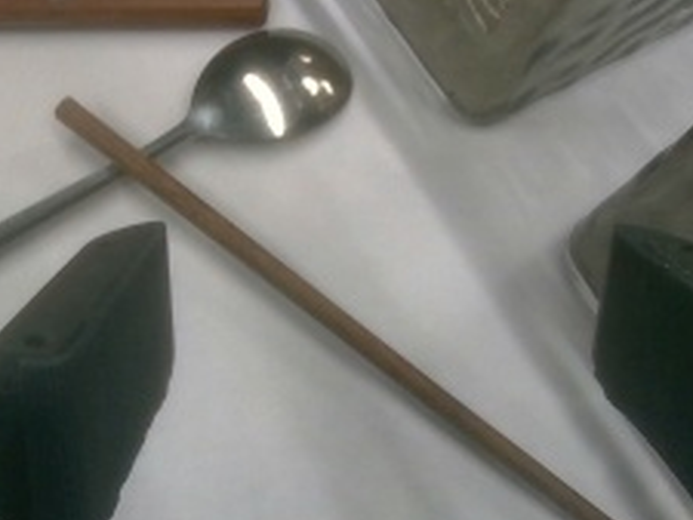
Tell me the distance from the viewpoint to the spot at (300, 463). Roughly 16.8 centimetres from the viewpoint.
Tell me the distance from the viewpoint to the chopstick near (287, 272). Roughly 17.7 centimetres from the viewpoint.
Tell me the distance from the viewpoint to the spot at (611, 115). Roughly 21.1 centimetres from the viewpoint.
